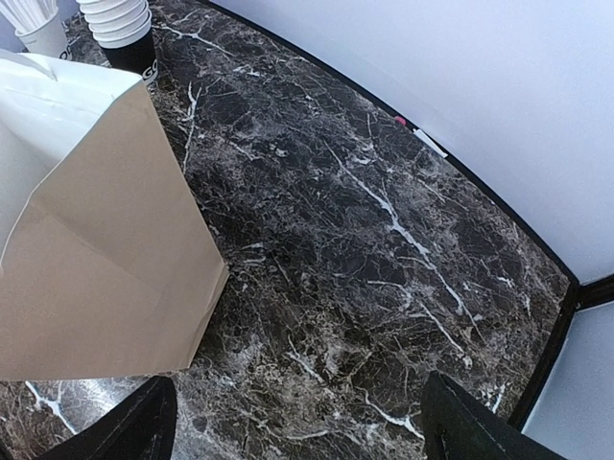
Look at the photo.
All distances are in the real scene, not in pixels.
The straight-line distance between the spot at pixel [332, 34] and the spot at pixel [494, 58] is 25.4 centimeters.
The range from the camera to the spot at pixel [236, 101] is 44.1 centimeters.
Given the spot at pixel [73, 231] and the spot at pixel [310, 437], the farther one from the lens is the spot at pixel [310, 437].
